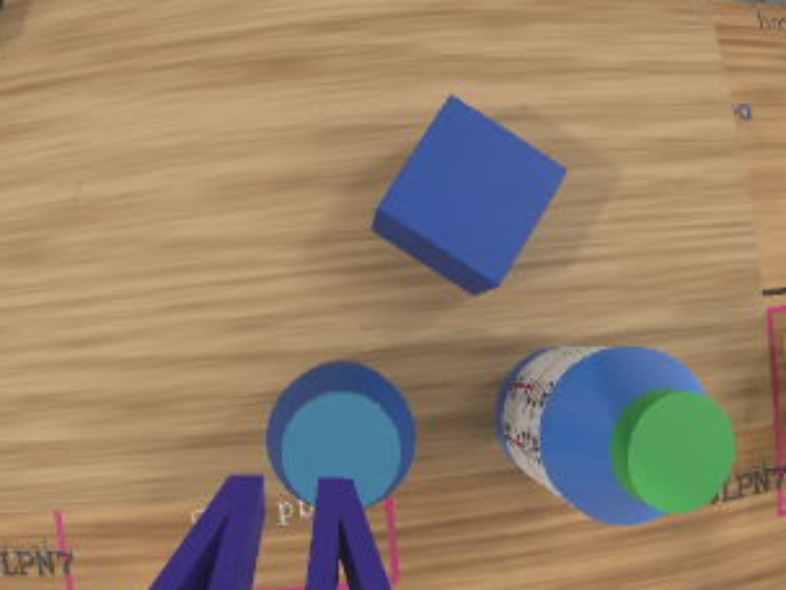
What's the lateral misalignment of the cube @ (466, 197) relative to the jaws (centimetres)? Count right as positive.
4.0

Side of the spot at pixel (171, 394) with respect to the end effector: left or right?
left

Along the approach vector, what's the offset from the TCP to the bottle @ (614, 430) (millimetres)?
70

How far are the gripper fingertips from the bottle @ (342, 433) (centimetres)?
8.4

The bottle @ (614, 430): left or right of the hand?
right

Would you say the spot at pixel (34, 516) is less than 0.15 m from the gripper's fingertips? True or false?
false

